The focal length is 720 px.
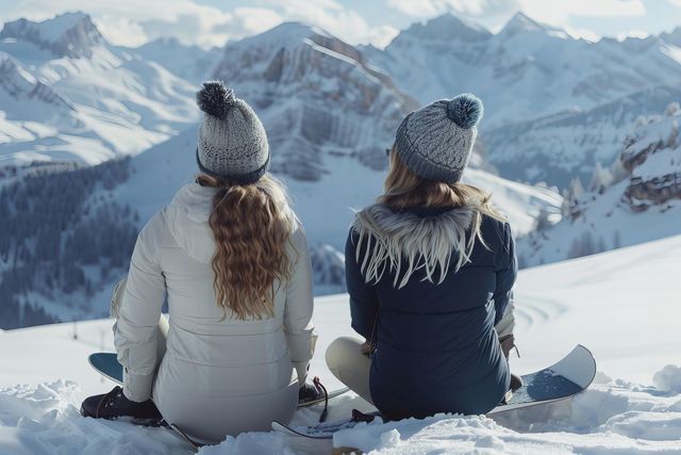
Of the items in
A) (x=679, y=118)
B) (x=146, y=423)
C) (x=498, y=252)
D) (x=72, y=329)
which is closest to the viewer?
(x=498, y=252)

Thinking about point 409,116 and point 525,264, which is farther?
point 525,264

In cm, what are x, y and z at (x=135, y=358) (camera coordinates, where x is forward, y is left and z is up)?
(347, 99, -63)

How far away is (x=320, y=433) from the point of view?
10.9 ft

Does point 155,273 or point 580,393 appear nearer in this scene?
point 155,273

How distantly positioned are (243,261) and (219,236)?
157 millimetres

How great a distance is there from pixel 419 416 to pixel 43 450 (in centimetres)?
175

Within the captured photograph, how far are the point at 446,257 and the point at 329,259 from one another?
243 feet

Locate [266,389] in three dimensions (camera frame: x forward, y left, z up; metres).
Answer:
(3.45, 0.35, -0.77)

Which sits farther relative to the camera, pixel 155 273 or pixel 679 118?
pixel 679 118

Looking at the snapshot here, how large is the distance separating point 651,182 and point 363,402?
43109mm

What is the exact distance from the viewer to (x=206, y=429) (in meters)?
3.42

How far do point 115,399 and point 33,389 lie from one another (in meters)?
0.53

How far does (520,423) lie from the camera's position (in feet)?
12.5

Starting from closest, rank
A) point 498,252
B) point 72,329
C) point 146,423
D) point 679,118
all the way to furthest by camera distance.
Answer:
point 498,252 → point 146,423 → point 72,329 → point 679,118

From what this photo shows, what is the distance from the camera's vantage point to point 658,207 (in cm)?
4262

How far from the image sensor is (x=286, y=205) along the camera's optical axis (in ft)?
10.9

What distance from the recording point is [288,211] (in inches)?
131

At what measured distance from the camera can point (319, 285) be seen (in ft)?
235

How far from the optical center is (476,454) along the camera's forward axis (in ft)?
8.70

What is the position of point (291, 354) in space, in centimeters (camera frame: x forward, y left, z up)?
(367, 25, -65)

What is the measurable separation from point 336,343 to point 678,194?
140 ft

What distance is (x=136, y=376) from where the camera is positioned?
358cm
